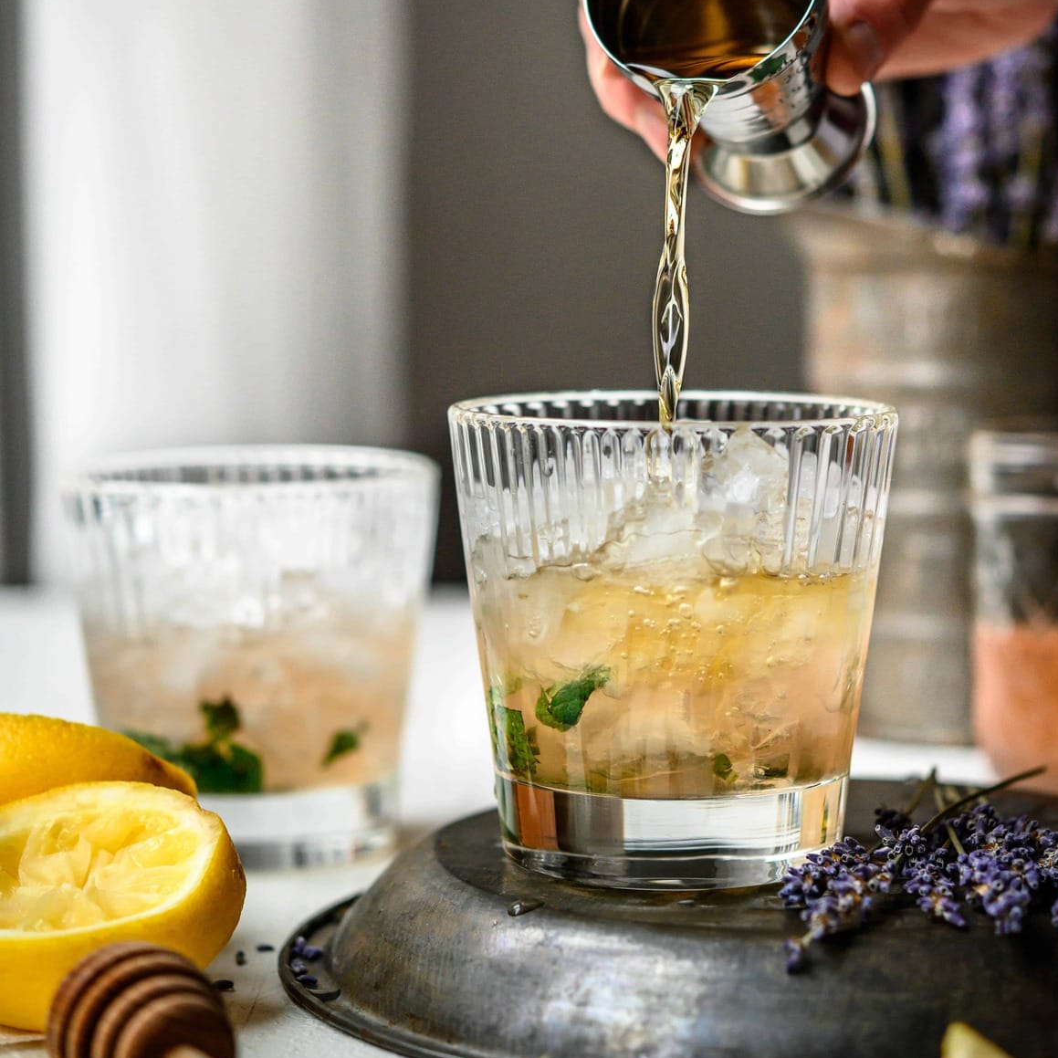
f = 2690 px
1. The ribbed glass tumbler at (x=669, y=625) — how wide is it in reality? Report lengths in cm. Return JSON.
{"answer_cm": 9}
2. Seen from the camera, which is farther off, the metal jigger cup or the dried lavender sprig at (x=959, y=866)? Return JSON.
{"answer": "metal jigger cup"}
